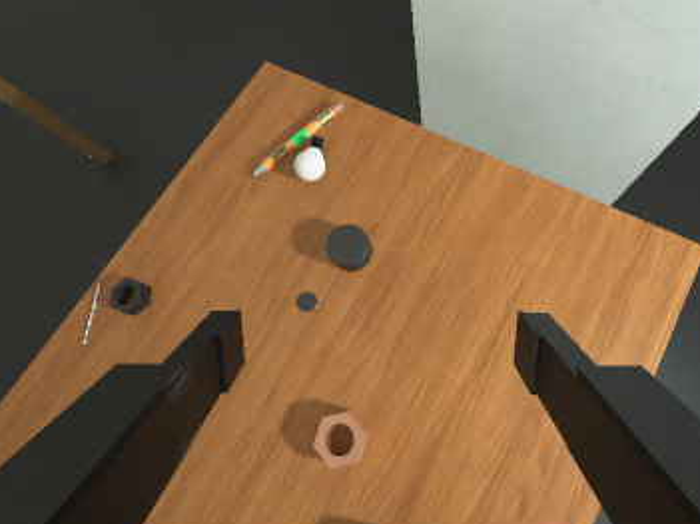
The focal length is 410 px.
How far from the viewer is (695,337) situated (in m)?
1.02

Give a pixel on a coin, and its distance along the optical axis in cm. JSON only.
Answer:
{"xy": [306, 301], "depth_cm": 40.3}

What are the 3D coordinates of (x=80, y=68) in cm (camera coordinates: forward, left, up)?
(179.3, 113.9, 83.0)

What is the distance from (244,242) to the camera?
1.439 feet

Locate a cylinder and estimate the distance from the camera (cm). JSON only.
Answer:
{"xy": [350, 248], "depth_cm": 38.4}

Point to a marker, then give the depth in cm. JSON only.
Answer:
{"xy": [300, 138], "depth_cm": 44.8}

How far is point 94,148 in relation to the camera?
1540 mm

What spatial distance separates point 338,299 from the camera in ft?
1.31

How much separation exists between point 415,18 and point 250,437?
78.1 centimetres

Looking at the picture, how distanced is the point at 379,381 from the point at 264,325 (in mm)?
124

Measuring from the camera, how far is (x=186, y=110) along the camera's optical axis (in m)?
1.60

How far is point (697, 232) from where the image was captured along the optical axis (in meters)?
1.08

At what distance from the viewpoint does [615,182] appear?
0.87m

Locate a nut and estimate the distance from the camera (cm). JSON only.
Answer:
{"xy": [332, 449], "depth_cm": 35.5}

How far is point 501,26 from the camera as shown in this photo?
2.222ft

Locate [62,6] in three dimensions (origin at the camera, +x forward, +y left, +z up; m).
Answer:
(1.940, 1.324, 1.192)

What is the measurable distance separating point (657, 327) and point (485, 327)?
0.14 metres
